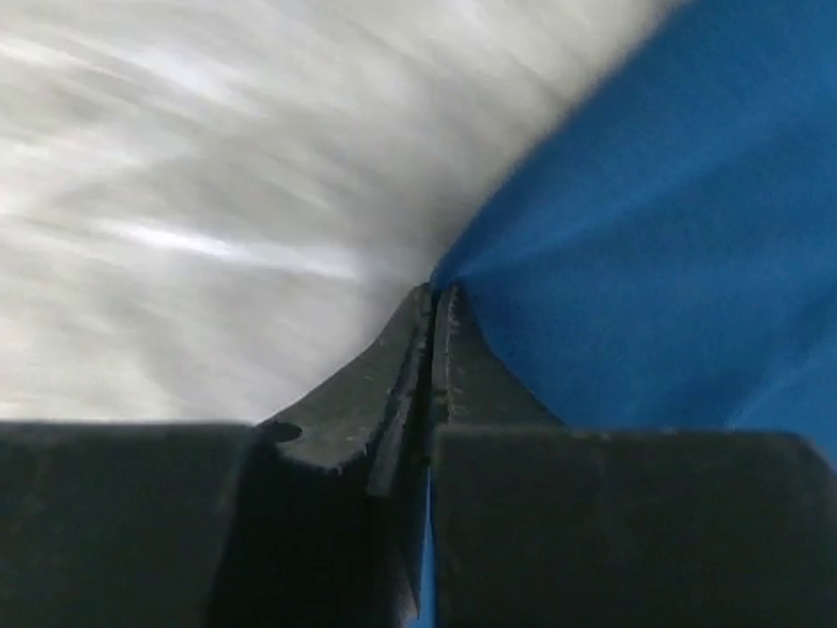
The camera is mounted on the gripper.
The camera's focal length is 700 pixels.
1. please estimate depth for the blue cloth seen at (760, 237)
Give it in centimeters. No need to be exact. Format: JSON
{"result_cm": 15}
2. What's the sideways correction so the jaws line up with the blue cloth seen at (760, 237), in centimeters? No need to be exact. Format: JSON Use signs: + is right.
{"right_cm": 7}
